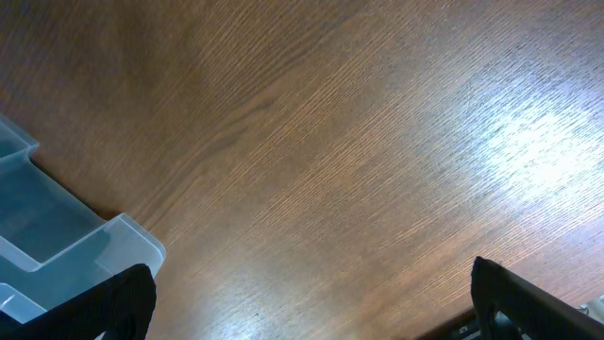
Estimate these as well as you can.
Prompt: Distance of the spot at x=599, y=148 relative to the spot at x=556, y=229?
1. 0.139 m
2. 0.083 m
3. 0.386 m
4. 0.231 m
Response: 2

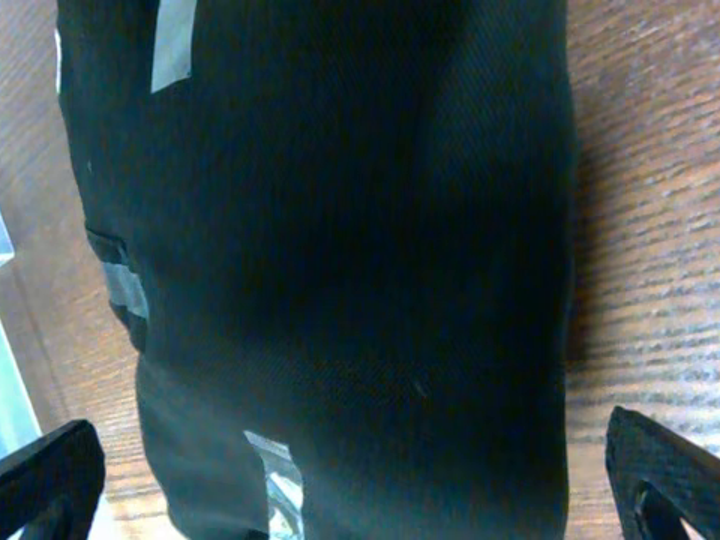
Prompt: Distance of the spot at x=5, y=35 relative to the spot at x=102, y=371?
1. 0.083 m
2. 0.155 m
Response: 2

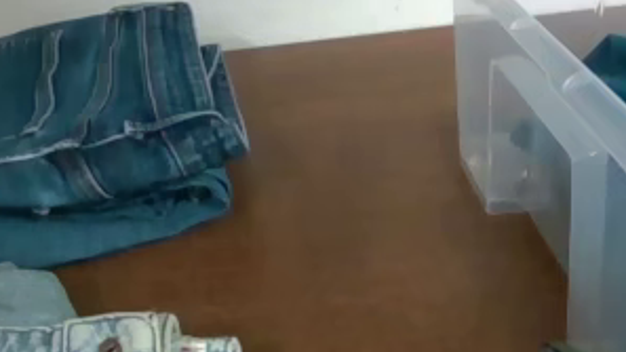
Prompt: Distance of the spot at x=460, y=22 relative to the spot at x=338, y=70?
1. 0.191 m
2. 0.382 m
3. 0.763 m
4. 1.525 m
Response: 1

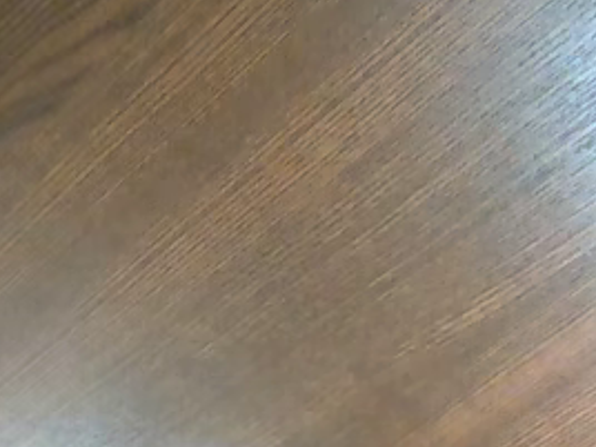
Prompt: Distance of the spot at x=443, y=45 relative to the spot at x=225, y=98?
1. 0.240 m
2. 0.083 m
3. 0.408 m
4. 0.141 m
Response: 2

